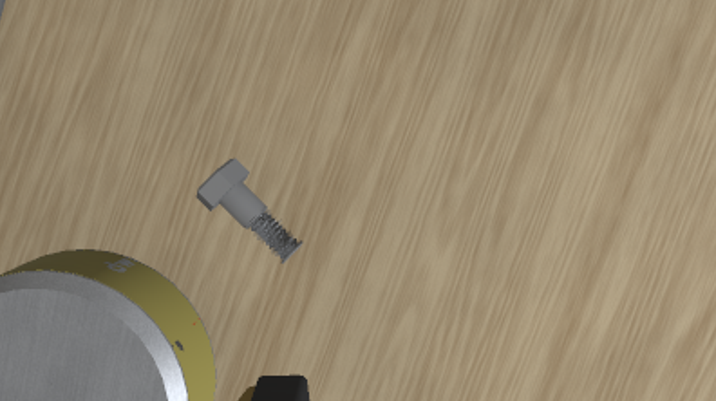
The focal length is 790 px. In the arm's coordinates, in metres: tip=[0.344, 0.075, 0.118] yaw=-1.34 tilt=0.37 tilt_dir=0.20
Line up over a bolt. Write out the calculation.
Bolt: pixel (244, 206)
Spot straight below the gripper: (495, 208)
Error right in the image ~ -0.079 m
Error up in the image ~ 0.003 m
Image right, in the arm's axes = (cos(yaw), sin(yaw)) = (cos(-1.34), sin(-1.34)) = (0.229, -0.973)
Image up, in the arm's axes = (-sin(yaw), cos(yaw)) = (0.973, 0.229)
Move = error right * image right + error up * image up = -0.079 * (0.229, -0.973) + 0.003 * (0.973, 0.229) = (-0.015, 0.078) m
New position = tip + move = (0.344, 0.075) + (-0.015, 0.078) = (0.329, 0.153) m
Distance to move = sqrt((-0.015)**2 + 0.078**2) = 0.079 m
Lined up before the move (within 0.02 m)? 0.079 >= 0.02, so no
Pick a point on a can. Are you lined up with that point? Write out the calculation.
Can: pixel (65, 351)
Spot straight below the gripper: (495, 208)
Error right in the image ~ -0.126 m
Error up in the image ~ -0.034 m
Image right, in the arm's axes = (cos(yaw), sin(yaw)) = (cos(-1.34), sin(-1.34)) = (0.229, -0.973)
Image up, in the arm's axes = (-sin(yaw), cos(yaw)) = (0.973, 0.229)
Move = error right * image right + error up * image up = -0.126 * (0.229, -0.973) + (-0.034) * (0.973, 0.229) = (-0.062, 0.115) m
New position = tip + move = (0.344, 0.075) + (-0.062, 0.115) = (0.282, 0.190) m
Distance to move = sqrt((-0.062)**2 + 0.115**2) = 0.131 m
Lined up (within 0.02 m)? 0.131 >= 0.02, so no
